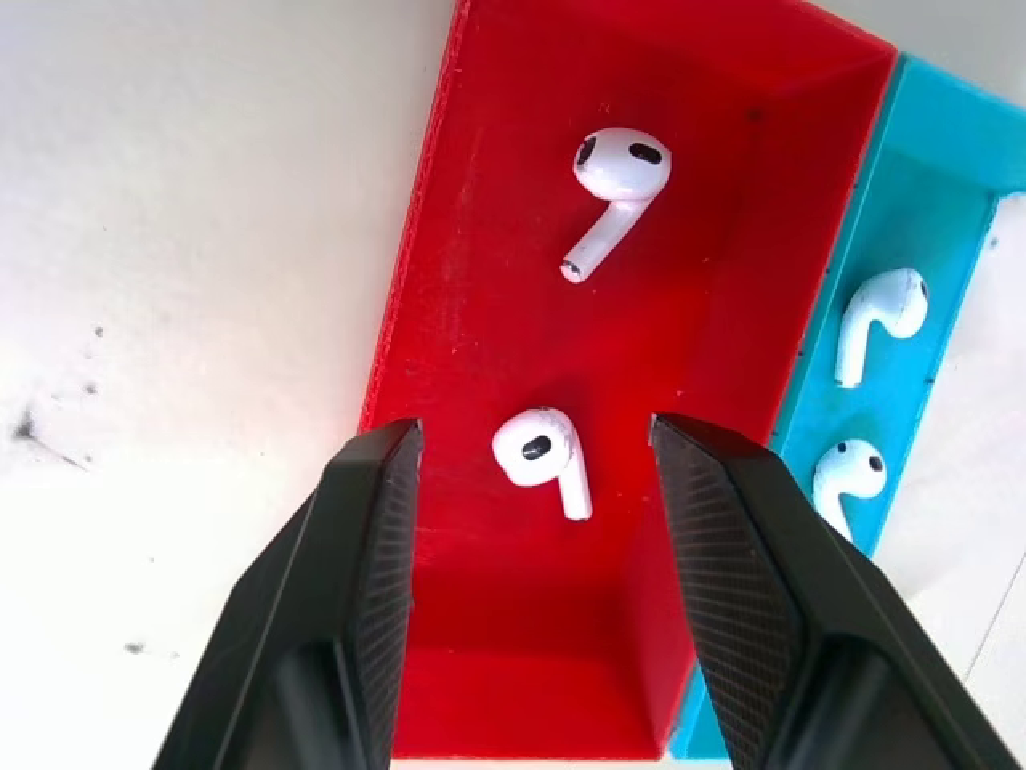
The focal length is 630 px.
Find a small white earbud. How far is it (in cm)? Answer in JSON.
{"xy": [536, 448], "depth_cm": 18.4}
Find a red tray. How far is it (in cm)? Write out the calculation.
Position in the image: (557, 68)
Endpoints: (384, 328), (772, 420)
Apparent size = √((772 - 384)² + (420 - 328)²) = 399 px
Real size ≈ 10.9 cm
Depth = focal length × real size / apparent size = 630 × 10.9 / 399 = 17.2 cm
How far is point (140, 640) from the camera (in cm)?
17.0
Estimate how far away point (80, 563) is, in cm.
16.3
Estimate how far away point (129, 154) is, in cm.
15.0
